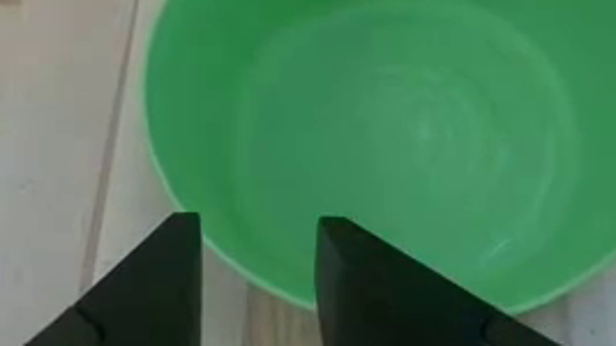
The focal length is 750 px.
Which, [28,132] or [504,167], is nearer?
[504,167]

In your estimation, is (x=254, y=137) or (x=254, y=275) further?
(x=254, y=137)

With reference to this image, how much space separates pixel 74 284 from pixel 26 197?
3.3 centimetres

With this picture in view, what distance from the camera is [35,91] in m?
0.233

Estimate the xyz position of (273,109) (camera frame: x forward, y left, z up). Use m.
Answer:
(0.218, 0.011, 0.018)

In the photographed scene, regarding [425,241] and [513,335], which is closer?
[513,335]

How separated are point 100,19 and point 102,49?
0.012 metres

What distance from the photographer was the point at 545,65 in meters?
0.211

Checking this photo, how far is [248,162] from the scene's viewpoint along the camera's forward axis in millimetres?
211

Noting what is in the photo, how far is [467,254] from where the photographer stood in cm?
19.8

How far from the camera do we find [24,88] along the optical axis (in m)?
0.234

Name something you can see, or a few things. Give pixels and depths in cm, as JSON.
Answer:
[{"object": "green mini bowl", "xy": [427, 91], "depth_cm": 21.6}]

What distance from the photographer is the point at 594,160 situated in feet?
0.639

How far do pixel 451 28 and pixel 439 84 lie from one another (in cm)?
1.7

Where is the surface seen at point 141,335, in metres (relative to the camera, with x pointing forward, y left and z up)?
(0.069, 0.015, -0.015)

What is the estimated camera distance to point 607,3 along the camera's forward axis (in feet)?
0.616

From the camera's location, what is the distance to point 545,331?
0.193m

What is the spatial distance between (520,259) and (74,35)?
0.496 ft
